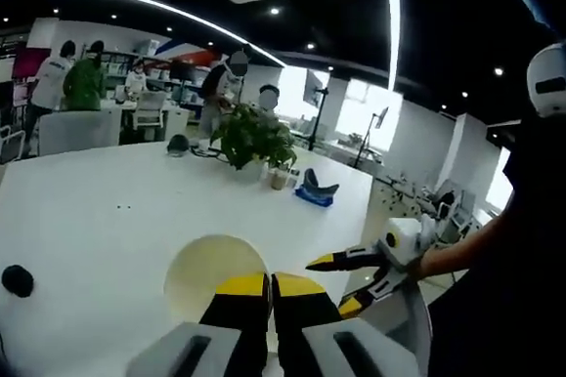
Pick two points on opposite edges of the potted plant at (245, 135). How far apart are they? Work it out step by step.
Actual size ≈ 33.6 cm
Edges: (212, 138), (290, 133)
Size in the image = √((290 − 212)² + (138 − 133)²) = 78 px
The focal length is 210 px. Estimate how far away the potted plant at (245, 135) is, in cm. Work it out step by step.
Distance = focal length × actual size / size in the image = 210 × 33.6 / 78 = 90.5 cm
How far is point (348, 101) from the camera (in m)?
5.32
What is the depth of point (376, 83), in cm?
483.4
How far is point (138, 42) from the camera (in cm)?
366.8
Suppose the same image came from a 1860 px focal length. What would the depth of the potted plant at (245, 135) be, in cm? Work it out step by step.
Distance = focal length × actual size / size in the image = 1860 × 33.6 / 78 = 801.2 cm
